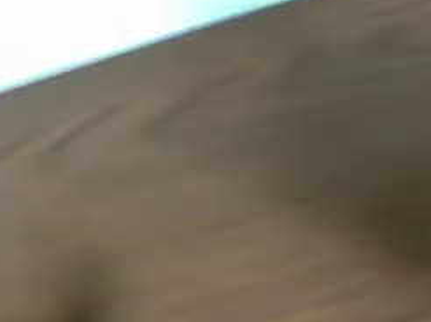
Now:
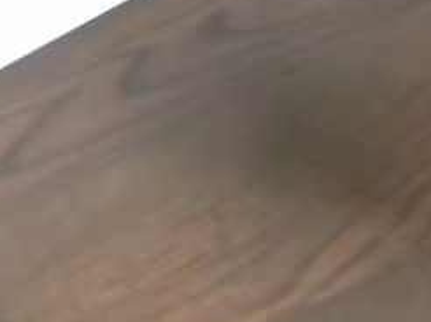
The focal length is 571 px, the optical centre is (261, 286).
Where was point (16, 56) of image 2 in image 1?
[181, 30]
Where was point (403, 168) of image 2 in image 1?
out of view
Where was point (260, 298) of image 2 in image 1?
[391, 315]
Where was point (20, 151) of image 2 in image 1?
[170, 122]
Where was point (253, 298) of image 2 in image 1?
[383, 313]
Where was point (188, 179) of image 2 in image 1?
[335, 182]
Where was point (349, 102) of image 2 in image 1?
out of view
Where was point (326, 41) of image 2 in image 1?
out of view
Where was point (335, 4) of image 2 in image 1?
out of view
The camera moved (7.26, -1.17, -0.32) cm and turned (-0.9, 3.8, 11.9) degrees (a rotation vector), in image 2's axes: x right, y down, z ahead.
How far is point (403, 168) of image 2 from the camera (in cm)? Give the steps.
In image 1: out of view, so can't triangulate
Depth by eye ≈ 44.6 cm
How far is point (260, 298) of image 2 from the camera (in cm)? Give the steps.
In image 1: (391, 315)
Lens distortion: small
Without the rotation = (391, 315) rotated by (0.9, -3.8, -11.9) degrees = (354, 283)
Shift in x = 354 − 260 = 94 px
Pixels from centre = 354 − 261 = 93 px
Depth = (focal length × move right − pixels from centre × move ahead) ÷ shift = (571 × 7.26 − 93 × (-0.32)) ÷ 94 = (4145.46 − (-29.76)) ÷ 94 = 4175.22 ÷ 94 = 44.4 cm
